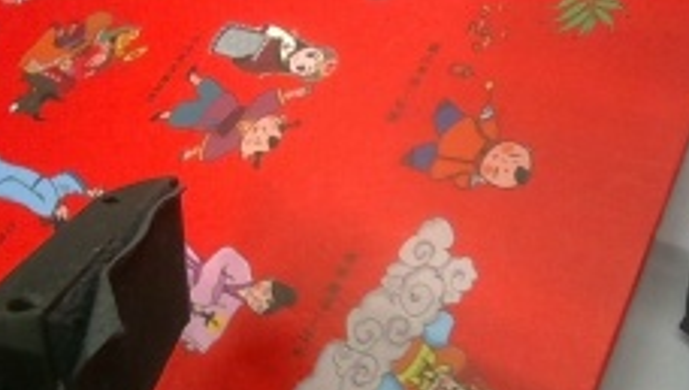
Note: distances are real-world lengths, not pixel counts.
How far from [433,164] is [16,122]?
0.116m

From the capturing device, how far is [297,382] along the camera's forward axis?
0.314ft

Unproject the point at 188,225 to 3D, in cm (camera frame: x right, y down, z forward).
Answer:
(-2.9, 0.5, 12.3)

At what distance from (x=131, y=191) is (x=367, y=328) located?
38mm

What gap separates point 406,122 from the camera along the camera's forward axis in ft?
0.383

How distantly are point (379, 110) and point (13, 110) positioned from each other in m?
0.104

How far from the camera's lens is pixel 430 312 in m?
0.094

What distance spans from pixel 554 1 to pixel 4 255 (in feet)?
0.399

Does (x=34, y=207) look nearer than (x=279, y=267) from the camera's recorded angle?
No

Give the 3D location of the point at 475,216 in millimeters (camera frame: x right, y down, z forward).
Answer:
(20, 3, 98)

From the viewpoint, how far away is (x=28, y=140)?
0.538ft

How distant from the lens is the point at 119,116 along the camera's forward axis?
0.156 meters

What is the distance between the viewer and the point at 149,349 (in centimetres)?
8.5

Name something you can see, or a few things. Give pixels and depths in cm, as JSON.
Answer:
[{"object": "cover", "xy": [342, 107], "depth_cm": 12.6}]

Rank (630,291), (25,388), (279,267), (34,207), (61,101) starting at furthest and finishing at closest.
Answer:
1. (61,101)
2. (34,207)
3. (279,267)
4. (630,291)
5. (25,388)

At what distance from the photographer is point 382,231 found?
0.103 m

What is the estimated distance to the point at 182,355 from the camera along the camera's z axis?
0.104m

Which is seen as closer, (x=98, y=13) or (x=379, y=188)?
(x=379, y=188)
